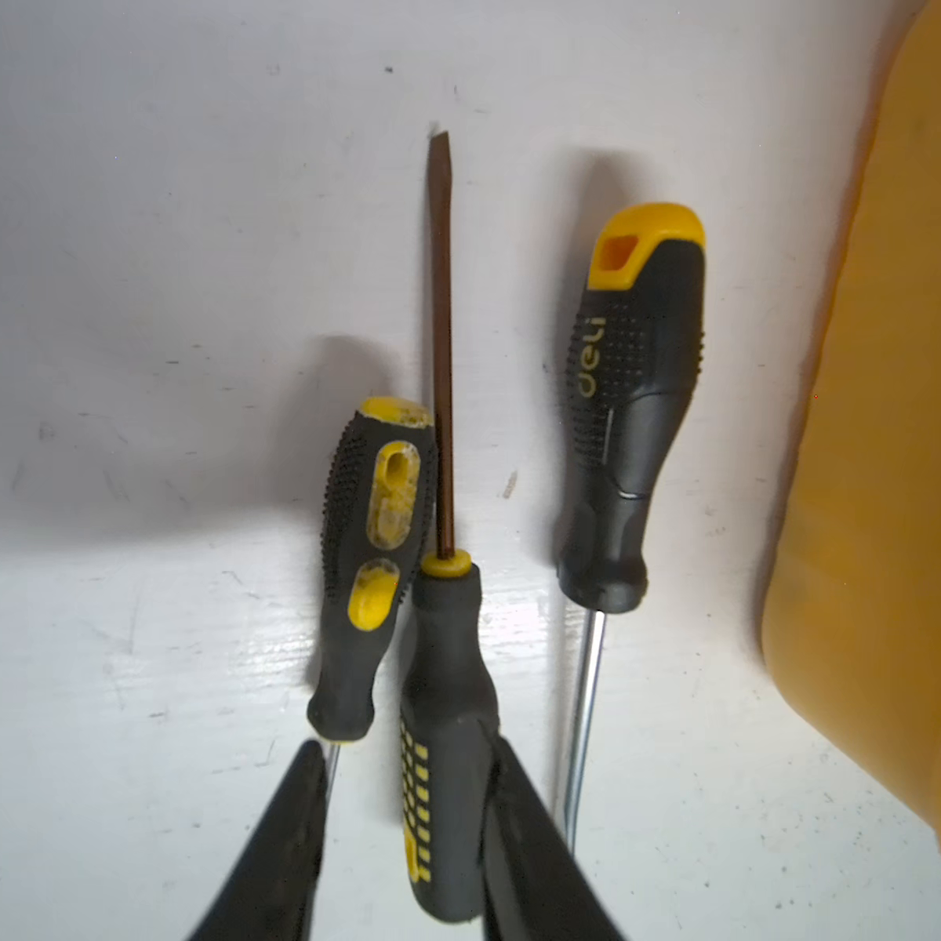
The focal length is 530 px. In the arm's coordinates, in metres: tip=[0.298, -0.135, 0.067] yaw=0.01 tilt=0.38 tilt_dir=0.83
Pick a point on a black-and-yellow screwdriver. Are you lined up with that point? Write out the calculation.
Black-and-yellow screwdriver: at (445, 668)
Going straight down, the gripper lands at: (363, 653)
Error right in the picture ≈ 0.021 m
Error up in the picture ≈ -0.006 m
Picture right, in the arm's axes = (cos(yaw), sin(yaw)) = (cos(0.01), sin(0.01)) = (1.000, 0.010)
Picture up, in the arm's axes = (-sin(yaw), cos(yaw)) = (-0.010, 1.000)
Move = error right × picture right + error up × picture up = 0.021 × (1.000, 0.010) + (-0.006) × (-0.010, 1.000) = (0.021, -0.006) m
New position = tip + move = (0.298, -0.135) + (0.021, -0.006) = (0.319, -0.141) m
Length of the move = √(0.021² + (-0.006)²) = 0.022 m
Lined up (within 0.02 m)? 0.022 ≥ 0.02, so no
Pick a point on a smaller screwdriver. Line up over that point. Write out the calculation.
Smaller screwdriver: at (366, 554)
Going straight down, the gripper lands at: (363, 653)
Error right in the picture ≈ 0.000 m
Error up in the picture ≈ 0.026 m
Picture right, in the arm's axes = (cos(yaw), sin(yaw)) = (cos(0.01), sin(0.01)) = (1.000, 0.010)
Picture up, in the arm's axes = (-sin(yaw), cos(yaw)) = (-0.010, 1.000)
Move = error right × picture right + error up × picture up = 0.000 × (1.000, 0.010) + 0.026 × (-0.010, 1.000) = (0.000, 0.026) m
New position = tip + move = (0.298, -0.135) + (0.000, 0.026) = (0.298, -0.109) m
Length of the move = √(0.000² + 0.026²) = 0.026 m
Lined up before moving (within 0.02 m)? 0.026 ≥ 0.02, so no
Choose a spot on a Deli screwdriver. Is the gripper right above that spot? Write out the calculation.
Deli screwdriver: at (629, 409)
Going straight down, the gripper lands at: (363, 653)
Error right in the picture ≈ 0.063 m
Error up in the picture ≈ 0.055 m
Picture right, in the arm's axes = (cos(yaw), sin(yaw)) = (cos(0.01), sin(0.01)) = (1.000, 0.010)
Picture up, in the arm's axes = (-sin(yaw), cos(yaw)) = (-0.010, 1.000)
Move = error right × picture right + error up × picture up = 0.063 × (1.000, 0.010) + 0.055 × (-0.010, 1.000) = (0.062, 0.056) m
New position = tip + move = (0.298, -0.135) + (0.062, 0.056) = (0.360, -0.079) m
Length of the move = √(0.062² + 0.056²) = 0.084 m
Lined up (within 0.02 m)? 0.084 ≥ 0.02, so no
